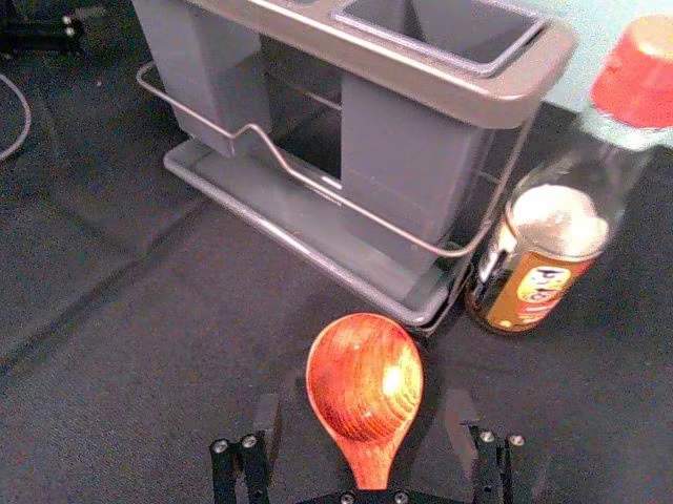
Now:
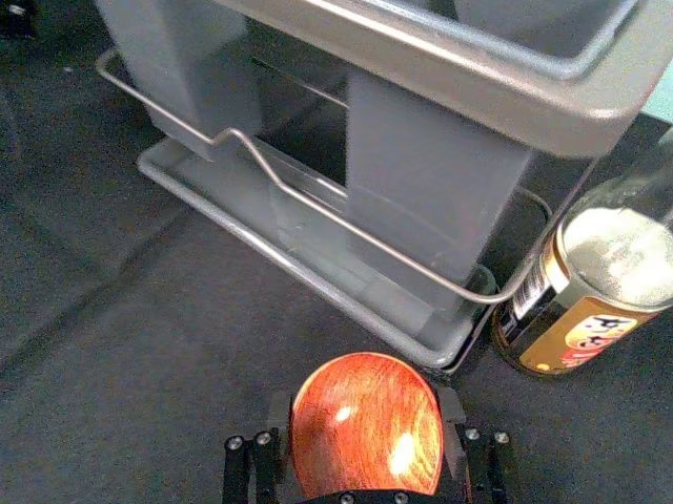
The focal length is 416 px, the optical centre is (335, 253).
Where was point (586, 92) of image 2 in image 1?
[499, 85]
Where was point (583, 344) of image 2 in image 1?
[532, 297]
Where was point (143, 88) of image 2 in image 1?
[174, 94]
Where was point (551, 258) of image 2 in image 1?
[503, 226]
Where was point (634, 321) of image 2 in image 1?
[568, 272]
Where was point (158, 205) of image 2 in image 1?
[180, 196]
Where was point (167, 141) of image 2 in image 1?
[190, 142]
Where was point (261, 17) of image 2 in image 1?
[280, 36]
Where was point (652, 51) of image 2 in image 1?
[545, 61]
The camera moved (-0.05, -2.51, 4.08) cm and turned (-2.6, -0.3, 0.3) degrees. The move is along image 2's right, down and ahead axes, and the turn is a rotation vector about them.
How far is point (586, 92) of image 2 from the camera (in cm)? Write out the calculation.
In image 1: (499, 85)
Lens distortion: small
Without the rotation = (499, 85) rotated by (2.6, 0.3, -0.3) degrees = (504, 61)
Shift in x = 504 - 586 = -82 px
Pixels from centre = 504 - 335 = 169 px
Depth = (focal length * move right - pixels from centre * move ahead) / shift = (416 * (-0.05) - 169 * 4.08) / (-82) = (-20.8 - 689.52) / (-82) = -710.32 / (-82) = 8.7 cm
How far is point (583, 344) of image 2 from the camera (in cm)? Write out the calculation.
In image 1: (532, 297)
Lens distortion: small
Without the rotation = (532, 297) rotated by (2.6, 0.3, -0.3) degrees = (534, 277)
Shift in y = 277 - 344 = -67 px
Pixels from centre = 277 - 253 = 24 px
Depth = (focal length * move down - pixels from centre * move ahead) / shift = (416 * (-2.51) - 24 * 4.08) / (-67) = (-1044.16 - 97.92) / (-67) = -1142.08 / (-67) = 17.0 cm
